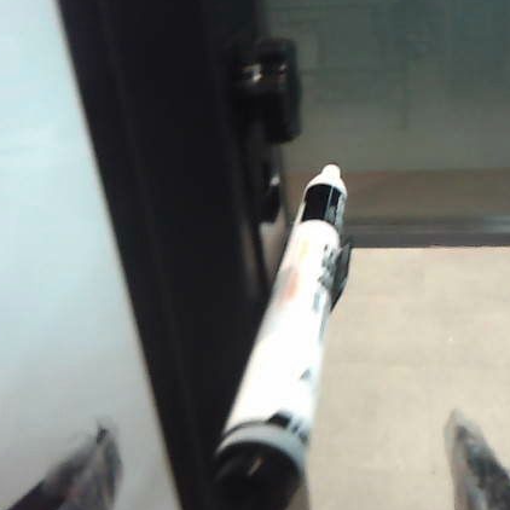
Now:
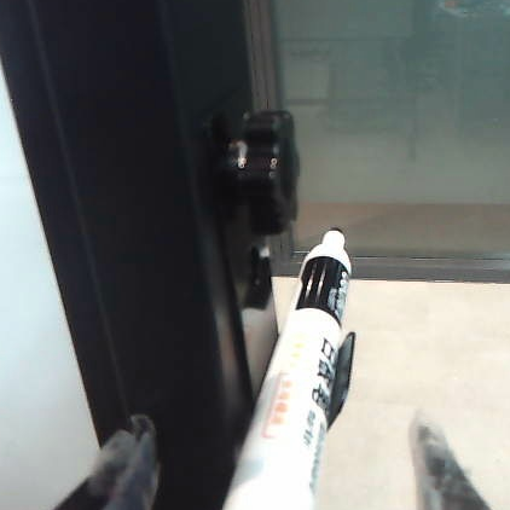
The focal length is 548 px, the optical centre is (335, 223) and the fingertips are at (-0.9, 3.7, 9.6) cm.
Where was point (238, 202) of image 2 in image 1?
[254, 115]
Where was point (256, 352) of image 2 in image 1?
[270, 256]
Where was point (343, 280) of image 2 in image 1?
[340, 202]
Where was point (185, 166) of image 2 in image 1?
[214, 78]
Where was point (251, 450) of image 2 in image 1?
[269, 318]
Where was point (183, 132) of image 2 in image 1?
[211, 50]
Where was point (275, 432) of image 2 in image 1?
[289, 305]
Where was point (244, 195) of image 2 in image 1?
[259, 108]
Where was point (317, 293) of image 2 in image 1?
[318, 210]
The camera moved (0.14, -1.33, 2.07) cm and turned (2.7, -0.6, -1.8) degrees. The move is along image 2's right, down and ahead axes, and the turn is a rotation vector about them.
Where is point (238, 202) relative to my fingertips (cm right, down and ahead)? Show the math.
In image 1: (254, 115)
Lens distortion: small
With the camera's turn undone = (254, 115) rotated by (-2.7, 0.6, 1.8) degrees = (263, 139)
Shift in y = 139 - 202 = -63 px
Pixels from centre = 139 - 223 = -84 px
Depth = (focal length * move down - pixels from centre * move ahead) / shift = (548 * (-1.33) - (-84) * 2.07) / (-63) = (-728.84 - (-173.88)) / (-63) = -554.96 / (-63) = 8.8 cm
Right of the camera = (x - centre x) * depth / focal length = (238 - 335) * 8.8 / 548 = -1.6 cm
Down from the camera = (y - centre y) * depth / focal length = (202 - 223) * 8.8 / 548 = -0.3 cm
From the fingertips = (right, down, depth) - fingertips = (-1.6, -0.3, 8.8) - (-0.9, 3.7, 9.6) = (-0.7, -4.0, -0.8) cm
Between the fingers? no
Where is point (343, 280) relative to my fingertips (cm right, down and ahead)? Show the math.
In image 1: (340, 202)
Lens distortion: small
With the camera's turn undone = (340, 202) rotated by (-2.7, 0.6, 1.8) degrees = (346, 228)
Shift in y = 228 - 280 = -52 px
Pixels from centre = 228 - 223 = 5 px
Depth = (focal length * move down - pixels from centre * move ahead) / shift = (548 * (-1.33) - 5 * 2.07) / (-52) = (-728.84 - 10.35) / (-52) = -739.19 / (-52) = 14.2 cm
Right of the camera = (x - centre x) * depth / focal length = (343 - 335) * 14.2 / 548 = 0.2 cm
Down from the camera = (y - centre y) * depth / focal length = (280 - 223) * 14.2 / 548 = 1.5 cm
From the fingertips = (right, down, depth) - fingertips = (0.2, 1.5, 14.2) - (-0.9, 3.7, 9.6) = (1.1, -2.2, 4.6) cm
Between the fingers? no
